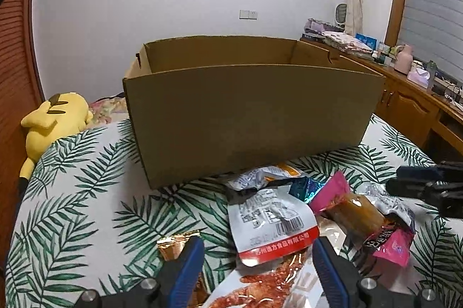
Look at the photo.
Q1. What's the minimum gripper opening that fits around the silver red-edged packet, in centimetres?
A1. 6.8 cm

Q2. Which has the lower depth value, the wooden sideboard or the silver red-edged packet?
A2. the silver red-edged packet

Q3. From this vantage point, how far off is the open cardboard box, in centimetres?
A3. 20.6 cm

